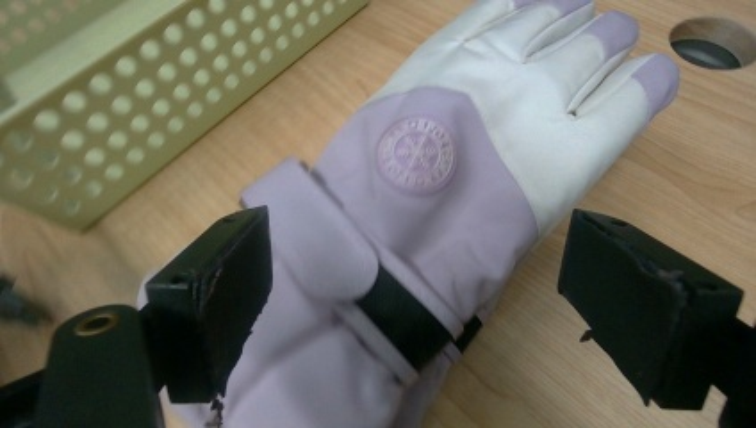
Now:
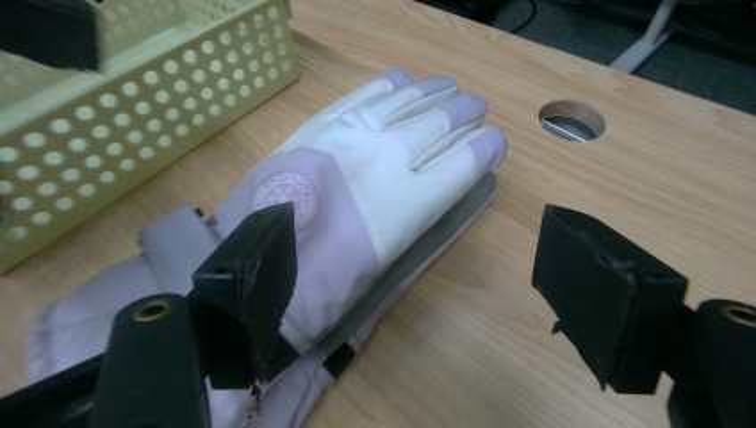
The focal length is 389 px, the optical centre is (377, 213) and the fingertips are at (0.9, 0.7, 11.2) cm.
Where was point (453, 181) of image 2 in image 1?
[623, 126]
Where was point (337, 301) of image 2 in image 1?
[493, 277]
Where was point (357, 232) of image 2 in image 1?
[507, 192]
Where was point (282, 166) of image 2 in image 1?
[406, 110]
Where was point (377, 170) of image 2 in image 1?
[524, 113]
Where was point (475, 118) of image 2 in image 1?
[629, 43]
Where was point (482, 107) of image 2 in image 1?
[635, 28]
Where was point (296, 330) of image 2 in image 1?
[450, 313]
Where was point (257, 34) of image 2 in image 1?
out of view
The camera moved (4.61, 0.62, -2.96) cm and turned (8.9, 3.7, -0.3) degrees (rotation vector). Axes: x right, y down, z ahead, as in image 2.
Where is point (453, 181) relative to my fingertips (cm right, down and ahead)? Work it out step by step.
In image 1: (623, 126)
Lens distortion: small
Corrected for the turn = (623, 126) rotated by (-8.9, -3.7, 0.3) degrees = (585, 191)
Disparity in x = 585 - 453 = 132 px
Pixels from centre = 585 - 377 = 208 px
Depth = (focal length × move right - pixels from centre × move ahead) / disparity = (389 × 4.61 - 208 × (-2.96)) / 132 = (1793.29 - (-615.68)) / 132 = 2408.97 / 132 = 18.2 cm
Right of the camera = (x - centre x) × depth / focal length = (453 - 377) × 18.2 / 389 = 3.6 cm
Down from the camera = (y - centre y) × depth / focal length = (181 - 213) × 18.2 / 389 = -1.5 cm
From the fingertips = (right, down, depth) - fingertips = (3.6, -1.5, 18.2) - (0.9, 0.7, 11.2) = (2.7, -2.2, 7.0) cm
Is that point where the fingertips would close? no
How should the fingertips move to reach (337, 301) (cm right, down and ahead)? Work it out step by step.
In image 1: (493, 277)
Lens distortion: small
Corrected for the turn = (493, 277) rotated by (-8.9, -3.7, 0.3) degrees = (469, 340)
Disparity in x = 469 - 337 = 132 px
Pixels from centre = 469 - 377 = 92 px
Depth = (focal length × move right - pixels from centre × move ahead) / disparity = (389 × 4.61 - 92 × (-2.96)) / 132 = (1793.29 - (-272.32)) / 132 = 2065.61 / 132 = 15.6 cm
Right of the camera = (x - centre x) × depth / focal length = (337 - 377) × 15.6 / 389 = -1.6 cm
Down from the camera = (y - centre y) × depth / focal length = (301 - 213) × 15.6 / 389 = 3.5 cm
From the fingertips = (right, down, depth) - fingertips = (-1.6, 3.5, 15.6) - (0.9, 0.7, 11.2) = (-2.5, 2.8, 4.4) cm
Is that point where the fingertips would close? no
